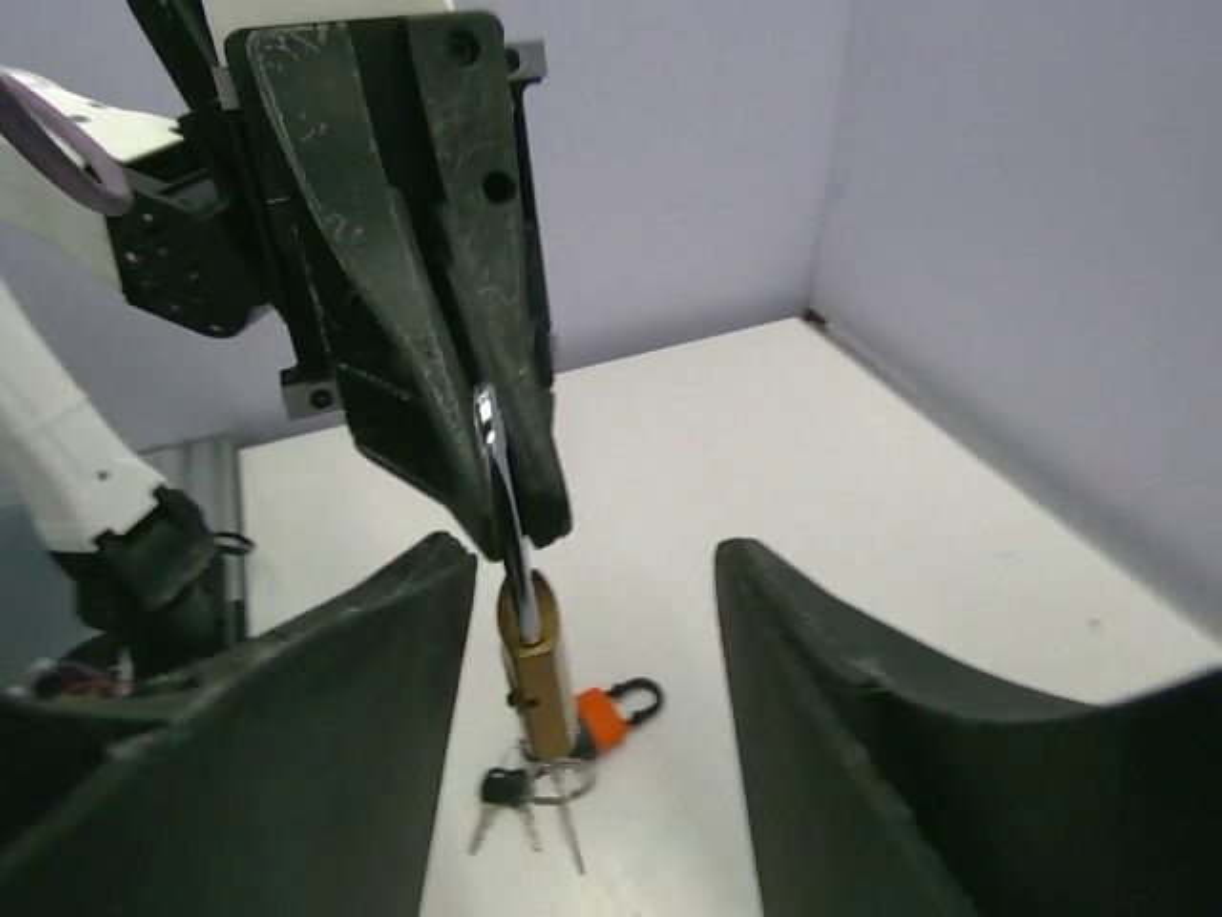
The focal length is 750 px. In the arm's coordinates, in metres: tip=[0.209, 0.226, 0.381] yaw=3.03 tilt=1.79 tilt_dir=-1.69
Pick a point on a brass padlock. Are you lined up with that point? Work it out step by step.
Brass padlock: at (529, 660)
Spot straight below the gripper: below the picture
Error right in the picture ≈ -0.012 m
Error up in the picture ≈ -0.016 m, ignoring height (the point only appears above the landing spot because of the viewpoint)
Picture right, in the arm's axes = (cos(yaw), sin(yaw)) = (cos(3.03), sin(3.03)) = (-0.994, 0.111)
Picture up, in the arm's axes = (-sin(yaw), cos(yaw)) = (-0.111, -0.994)
Move = error right × picture right + error up × picture up = -0.012 × (-0.994, 0.111) + (-0.016) × (-0.111, -0.994) = (0.014, 0.015) m
Goal = tip + move = (0.209, 0.226) + (0.014, 0.015) = (0.223, 0.241) m
Distance to move = √(0.014² + 0.015²) = 0.021 m
Lined up (within 0.02 m)? 0.021 ≥ 0.02, so no
